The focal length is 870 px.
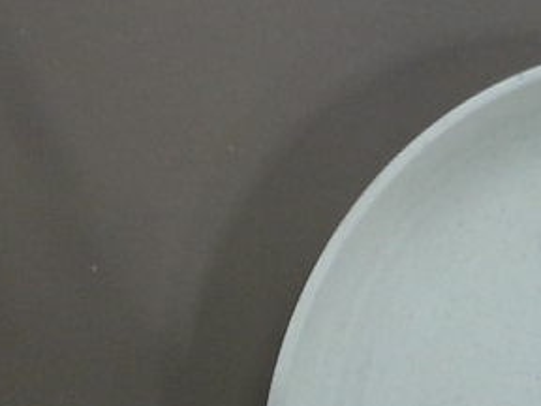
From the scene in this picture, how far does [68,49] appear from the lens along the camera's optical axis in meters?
0.223

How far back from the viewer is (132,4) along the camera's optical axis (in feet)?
0.740

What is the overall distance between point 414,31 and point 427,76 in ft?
0.043

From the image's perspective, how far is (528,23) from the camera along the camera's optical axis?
243mm

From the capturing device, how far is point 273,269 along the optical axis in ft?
0.762

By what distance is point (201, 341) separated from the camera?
22.9cm

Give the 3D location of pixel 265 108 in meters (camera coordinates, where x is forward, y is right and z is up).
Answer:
(0.231, -0.001, 0.025)

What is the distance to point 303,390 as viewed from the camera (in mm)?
214

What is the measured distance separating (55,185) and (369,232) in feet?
0.258

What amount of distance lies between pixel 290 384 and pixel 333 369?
1.2 cm

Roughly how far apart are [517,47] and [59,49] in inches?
4.94

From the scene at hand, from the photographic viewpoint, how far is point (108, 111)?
0.738 feet

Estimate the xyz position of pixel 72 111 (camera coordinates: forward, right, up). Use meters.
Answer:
(0.224, -0.050, 0.023)

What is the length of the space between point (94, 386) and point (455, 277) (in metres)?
0.094

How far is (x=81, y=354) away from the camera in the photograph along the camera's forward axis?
22.5 centimetres

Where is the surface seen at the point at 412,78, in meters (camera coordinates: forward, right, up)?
(0.238, 0.039, 0.034)

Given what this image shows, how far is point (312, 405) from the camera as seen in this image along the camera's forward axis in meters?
0.215
